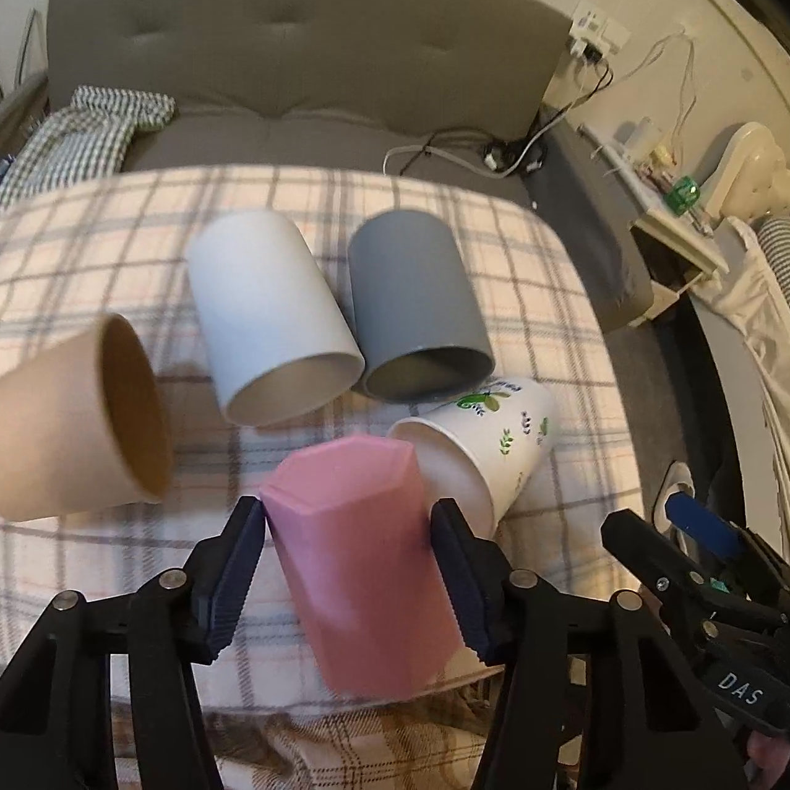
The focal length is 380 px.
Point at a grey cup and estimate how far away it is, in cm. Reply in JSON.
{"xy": [420, 333], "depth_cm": 17.0}
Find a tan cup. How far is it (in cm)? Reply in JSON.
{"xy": [70, 433], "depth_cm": 11.1}
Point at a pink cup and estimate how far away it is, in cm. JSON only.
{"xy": [345, 506], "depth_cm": 10.4}
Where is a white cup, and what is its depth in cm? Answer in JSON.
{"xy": [479, 448], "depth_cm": 15.4}
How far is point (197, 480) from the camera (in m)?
0.19
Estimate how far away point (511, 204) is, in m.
0.33
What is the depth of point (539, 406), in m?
0.18
